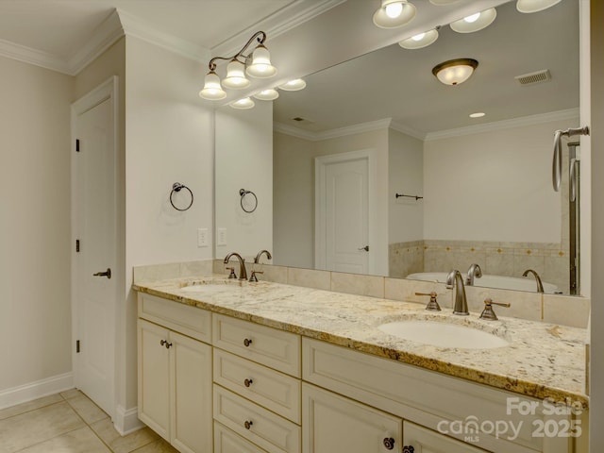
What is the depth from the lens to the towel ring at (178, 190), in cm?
235.9
